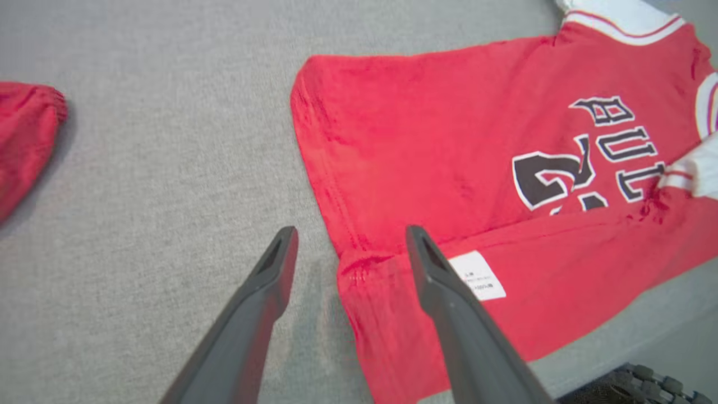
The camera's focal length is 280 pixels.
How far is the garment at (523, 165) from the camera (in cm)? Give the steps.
Physical span: about 22.9 cm
Edge pixels: (490, 44), (571, 341)
Apparent span = sqrt((571 - 490)^2 + (341 - 44)^2) = 308 px
Depth = focal length * physical span / apparent span = 280 * 22.9 / 308 = 20.8 cm
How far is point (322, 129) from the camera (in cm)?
19.1
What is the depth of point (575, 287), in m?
0.176
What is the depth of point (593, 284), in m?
0.178
